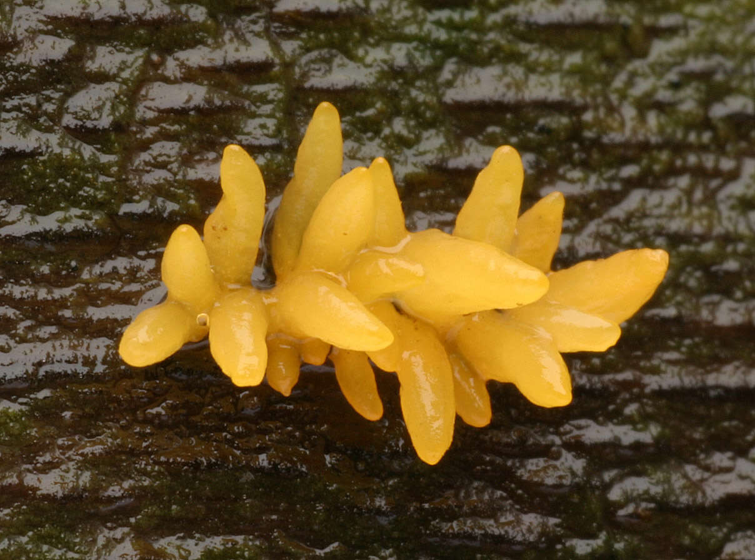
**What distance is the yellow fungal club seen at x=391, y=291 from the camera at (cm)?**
3.6cm

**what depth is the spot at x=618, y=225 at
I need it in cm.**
4.2cm

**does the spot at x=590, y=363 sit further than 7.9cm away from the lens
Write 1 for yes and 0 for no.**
0

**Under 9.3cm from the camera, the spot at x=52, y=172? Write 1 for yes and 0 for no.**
1

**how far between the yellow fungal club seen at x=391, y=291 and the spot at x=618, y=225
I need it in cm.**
1.0cm

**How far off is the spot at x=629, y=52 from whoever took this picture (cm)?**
4.2cm

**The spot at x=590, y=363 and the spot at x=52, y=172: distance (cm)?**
1.9cm

